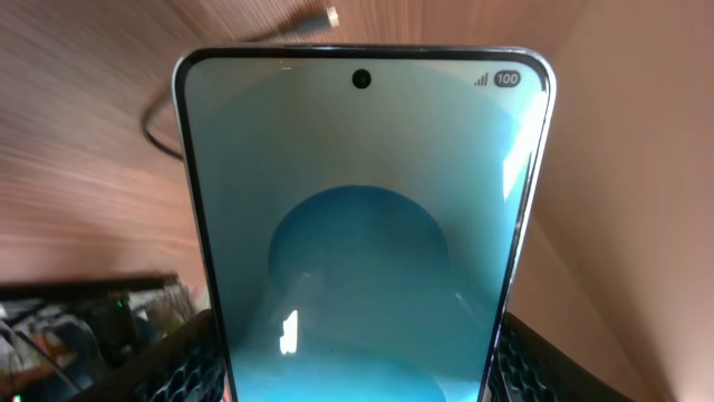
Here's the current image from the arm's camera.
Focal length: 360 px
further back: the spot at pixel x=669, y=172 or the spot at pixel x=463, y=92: The spot at pixel x=669, y=172
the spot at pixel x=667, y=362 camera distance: 72.6 cm
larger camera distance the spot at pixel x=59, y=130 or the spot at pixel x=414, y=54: The spot at pixel x=59, y=130
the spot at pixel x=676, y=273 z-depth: 56.0 cm
